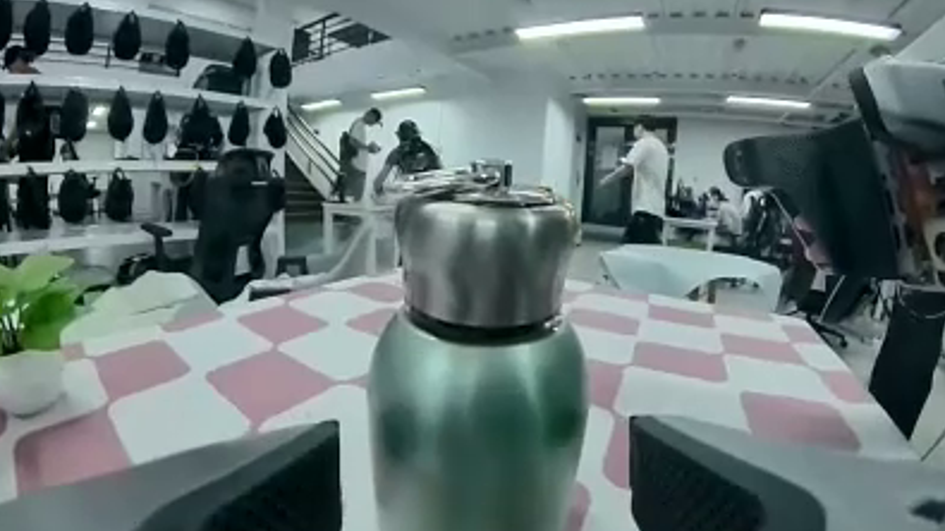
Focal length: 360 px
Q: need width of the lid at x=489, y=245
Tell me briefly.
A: The real-world width of the lid at x=489, y=245 is close to 44mm.
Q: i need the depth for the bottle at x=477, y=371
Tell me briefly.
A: Along the camera's viewing axis, the bottle at x=477, y=371 is 87mm out.
